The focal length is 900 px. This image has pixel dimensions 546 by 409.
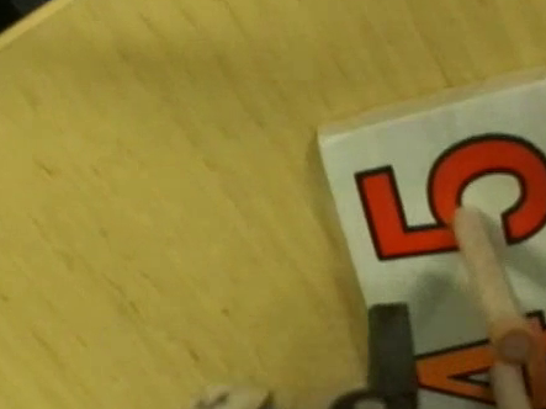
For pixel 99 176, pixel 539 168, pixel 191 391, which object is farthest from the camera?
pixel 191 391

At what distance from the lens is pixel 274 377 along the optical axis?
0.732 ft

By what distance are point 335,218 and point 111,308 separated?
0.06m

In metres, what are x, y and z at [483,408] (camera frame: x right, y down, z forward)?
(0.050, 0.049, 0.210)

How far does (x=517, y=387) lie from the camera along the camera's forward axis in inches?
7.68

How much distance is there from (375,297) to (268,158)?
0.04m

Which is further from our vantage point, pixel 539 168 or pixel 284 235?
pixel 284 235

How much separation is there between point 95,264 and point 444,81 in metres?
0.09

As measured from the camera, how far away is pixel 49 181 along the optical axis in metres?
0.21

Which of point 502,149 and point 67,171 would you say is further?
point 67,171

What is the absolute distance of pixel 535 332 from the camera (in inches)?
7.90

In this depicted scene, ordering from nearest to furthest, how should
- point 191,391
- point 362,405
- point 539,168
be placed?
point 362,405 < point 539,168 < point 191,391

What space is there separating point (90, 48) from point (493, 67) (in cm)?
8.4

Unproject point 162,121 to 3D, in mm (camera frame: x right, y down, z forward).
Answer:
(-23, -18, 200)

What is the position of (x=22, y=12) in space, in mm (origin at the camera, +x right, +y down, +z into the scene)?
(-254, -196, 990)

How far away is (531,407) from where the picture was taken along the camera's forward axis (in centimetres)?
20.9

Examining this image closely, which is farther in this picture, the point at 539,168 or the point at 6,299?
the point at 6,299

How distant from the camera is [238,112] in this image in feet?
0.65

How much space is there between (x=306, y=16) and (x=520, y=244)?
0.219 ft

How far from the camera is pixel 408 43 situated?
0.19 m

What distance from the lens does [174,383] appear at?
0.23 metres

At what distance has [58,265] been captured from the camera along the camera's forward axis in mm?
216
